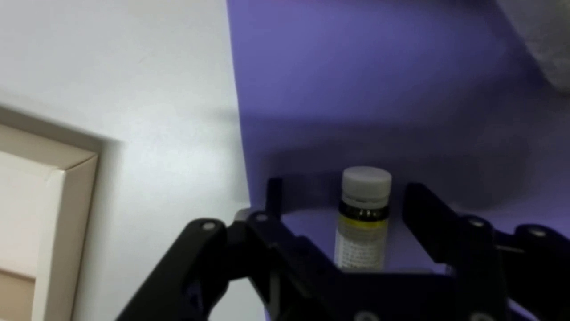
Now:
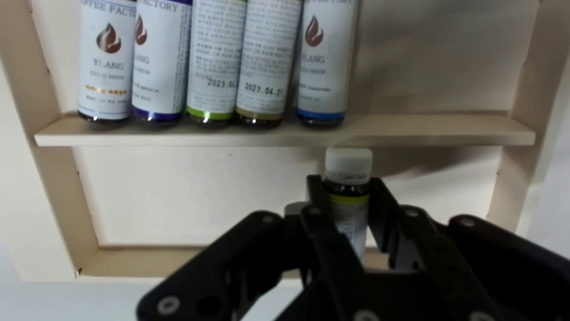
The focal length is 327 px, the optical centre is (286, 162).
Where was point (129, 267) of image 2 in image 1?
out of view
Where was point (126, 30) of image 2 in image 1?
out of view
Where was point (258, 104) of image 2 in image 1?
out of view
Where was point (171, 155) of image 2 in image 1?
out of view
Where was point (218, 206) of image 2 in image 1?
out of view
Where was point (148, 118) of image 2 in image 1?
out of view
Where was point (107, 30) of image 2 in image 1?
out of view
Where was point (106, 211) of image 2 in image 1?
out of view
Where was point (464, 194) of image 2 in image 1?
out of view
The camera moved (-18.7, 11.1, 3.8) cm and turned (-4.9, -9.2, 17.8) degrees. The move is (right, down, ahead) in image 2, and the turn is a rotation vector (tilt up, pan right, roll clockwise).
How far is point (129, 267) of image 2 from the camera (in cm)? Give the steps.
Same point in image 1: out of view, so can't triangulate
Estimated depth ≈ 20.1 cm
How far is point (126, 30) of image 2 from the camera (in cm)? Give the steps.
Same point in image 1: out of view, so can't triangulate
Estimated depth ≈ 14.4 cm
